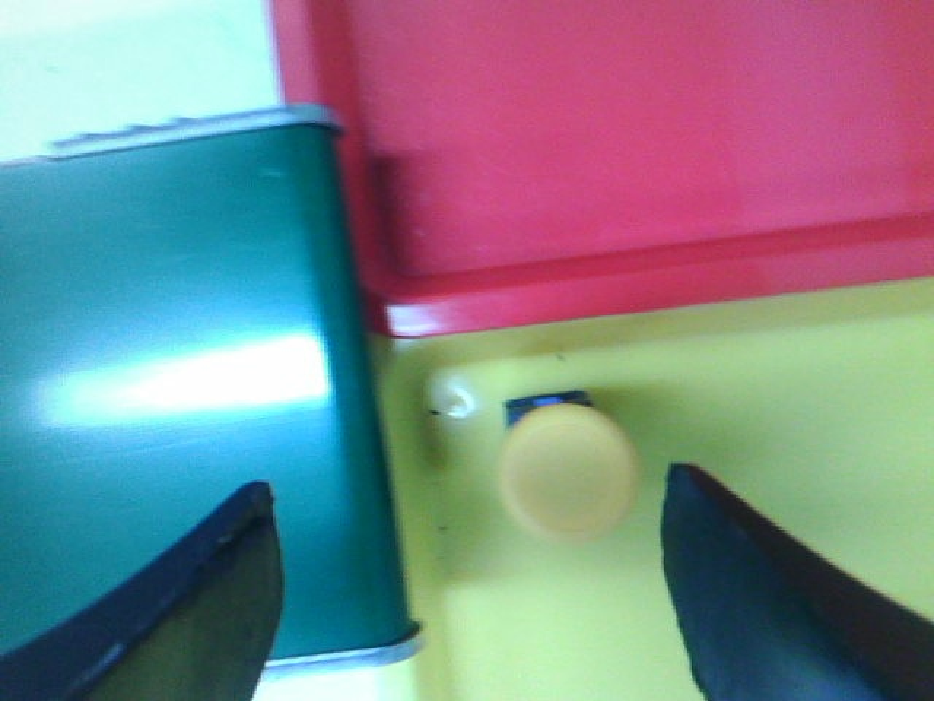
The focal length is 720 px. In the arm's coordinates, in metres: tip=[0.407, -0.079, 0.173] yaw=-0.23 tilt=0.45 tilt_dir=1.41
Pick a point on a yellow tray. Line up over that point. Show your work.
Yellow tray: pixel (788, 396)
Where the gripper would land: (489, 478)
Offset right in the image ~ 0.108 m
Offset up in the image ~ 0.020 m
Image right, in the arm's axes = (cos(yaw), sin(yaw)) = (cos(-0.23), sin(-0.23)) = (0.974, -0.228)
Image up, in the arm's axes = (-sin(yaw), cos(yaw)) = (0.228, 0.974)
Move = offset right * image right + offset up * image up = 0.108 * (0.974, -0.228) + 0.020 * (0.228, 0.974) = (0.110, -0.005) m
Goal = tip + move = (0.407, -0.079) + (0.110, -0.005) = (0.517, -0.084) m
Distance to move = sqrt(0.110**2 + (-0.005)**2) = 0.110 m
Already lined up (within 0.02 m)? 0.110 >= 0.02, so no
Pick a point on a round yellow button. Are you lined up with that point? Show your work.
Round yellow button: pixel (568, 470)
Where the gripper would land: (489, 478)
Offset right in the image ~ 0.021 m
Offset up in the image ~ 0.002 m
Image right, in the arm's axes = (cos(yaw), sin(yaw)) = (cos(-0.23), sin(-0.23)) = (0.974, -0.228)
Image up, in the arm's axes = (-sin(yaw), cos(yaw)) = (0.228, 0.974)
Move = offset right * image right + offset up * image up = 0.021 * (0.974, -0.228) + 0.002 * (0.228, 0.974) = (0.021, -0.003) m
Goal = tip + move = (0.407, -0.079) + (0.021, -0.003) = (0.428, -0.082) m
Distance to move = sqrt(0.021**2 + (-0.003)**2) = 0.021 m
Lined up (within 0.02 m)? 0.021 >= 0.02, so no
